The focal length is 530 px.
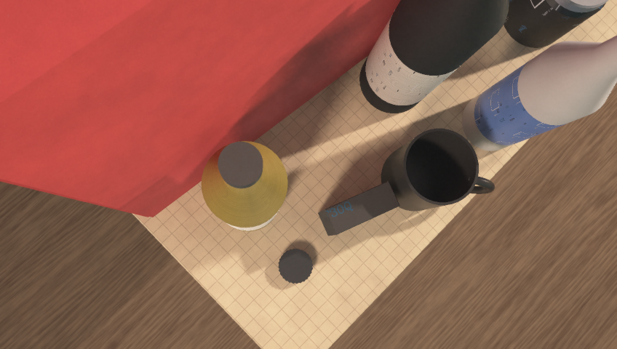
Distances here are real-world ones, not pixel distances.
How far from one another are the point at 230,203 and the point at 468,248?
117.5 centimetres

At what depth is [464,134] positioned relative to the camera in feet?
2.25

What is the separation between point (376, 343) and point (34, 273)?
2.989 feet

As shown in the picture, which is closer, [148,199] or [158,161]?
[158,161]

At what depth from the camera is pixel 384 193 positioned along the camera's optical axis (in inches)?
23.30

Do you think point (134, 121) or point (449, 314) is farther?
point (449, 314)

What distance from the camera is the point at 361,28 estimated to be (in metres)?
0.52

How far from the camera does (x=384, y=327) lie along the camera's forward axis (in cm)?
141.9

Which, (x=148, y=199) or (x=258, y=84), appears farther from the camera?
(x=148, y=199)

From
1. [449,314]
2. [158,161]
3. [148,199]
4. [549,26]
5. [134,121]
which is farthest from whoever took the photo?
[449,314]

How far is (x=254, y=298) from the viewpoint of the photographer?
63.3cm

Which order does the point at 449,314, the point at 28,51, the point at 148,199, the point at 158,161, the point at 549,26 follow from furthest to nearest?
the point at 449,314 → the point at 549,26 → the point at 148,199 → the point at 158,161 → the point at 28,51

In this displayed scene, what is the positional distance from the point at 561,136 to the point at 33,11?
1580 millimetres

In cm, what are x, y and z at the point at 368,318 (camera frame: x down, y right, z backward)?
(38.9, 16.2, -141.8)

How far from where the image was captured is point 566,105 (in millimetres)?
493

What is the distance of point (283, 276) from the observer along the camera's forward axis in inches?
24.74

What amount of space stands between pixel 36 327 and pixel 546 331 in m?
1.36

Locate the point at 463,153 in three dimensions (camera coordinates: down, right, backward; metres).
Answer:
(-0.024, 0.175, -0.597)

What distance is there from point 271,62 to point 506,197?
1251mm

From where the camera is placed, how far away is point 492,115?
1.971 ft

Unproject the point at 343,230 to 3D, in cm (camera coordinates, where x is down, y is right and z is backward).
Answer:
(6.2, 3.9, -58.2)

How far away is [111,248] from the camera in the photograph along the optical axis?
4.526 ft

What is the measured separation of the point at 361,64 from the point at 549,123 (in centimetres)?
25.0
